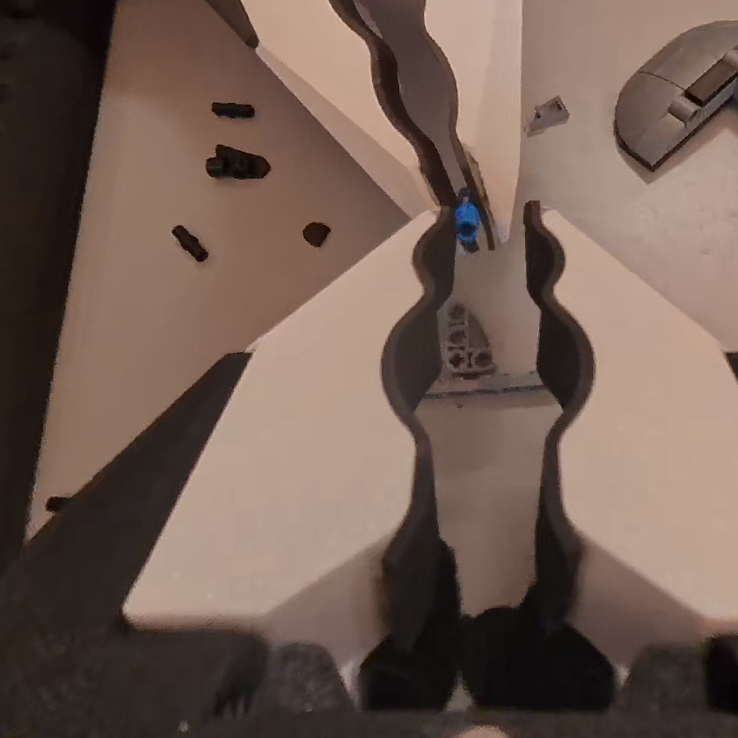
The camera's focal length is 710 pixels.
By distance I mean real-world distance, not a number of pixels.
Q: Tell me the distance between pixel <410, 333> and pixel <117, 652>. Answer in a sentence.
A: That's roughly 0.050 m.
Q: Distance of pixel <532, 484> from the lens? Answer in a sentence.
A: I'd estimate 0.207 m.
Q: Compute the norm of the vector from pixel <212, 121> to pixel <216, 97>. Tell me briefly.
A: Estimated: 0.012 m.
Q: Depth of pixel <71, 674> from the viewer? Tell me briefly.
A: Around 0.068 m.
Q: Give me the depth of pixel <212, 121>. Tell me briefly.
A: Estimated at 0.286 m.
